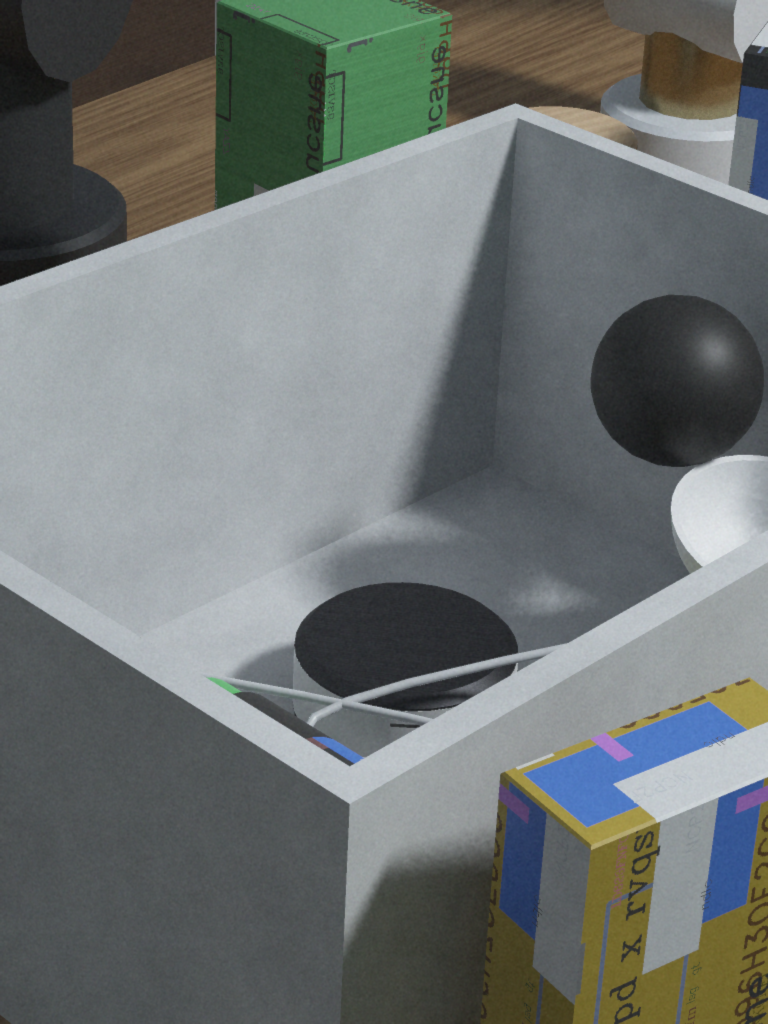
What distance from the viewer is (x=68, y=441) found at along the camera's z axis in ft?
3.138

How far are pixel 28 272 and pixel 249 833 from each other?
61.9cm

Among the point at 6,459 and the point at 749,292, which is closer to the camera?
the point at 6,459

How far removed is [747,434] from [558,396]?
4.02 inches

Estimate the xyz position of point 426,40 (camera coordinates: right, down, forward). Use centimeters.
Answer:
(1.8, -20.1, 109.7)

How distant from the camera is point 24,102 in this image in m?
1.252

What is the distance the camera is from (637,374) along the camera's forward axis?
3.174 ft

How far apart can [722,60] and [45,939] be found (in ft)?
2.619

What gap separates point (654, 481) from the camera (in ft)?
3.588

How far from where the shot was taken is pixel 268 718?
0.694m

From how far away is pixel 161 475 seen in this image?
3.286ft

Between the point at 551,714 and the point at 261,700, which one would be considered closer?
the point at 551,714

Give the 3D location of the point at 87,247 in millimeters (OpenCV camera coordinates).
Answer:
(-148, -132, 1281)

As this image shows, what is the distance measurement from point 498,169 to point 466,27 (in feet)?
2.002

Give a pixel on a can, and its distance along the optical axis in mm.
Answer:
(394,651), 964 mm

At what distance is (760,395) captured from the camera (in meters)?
0.984

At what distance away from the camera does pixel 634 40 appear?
5.446 ft
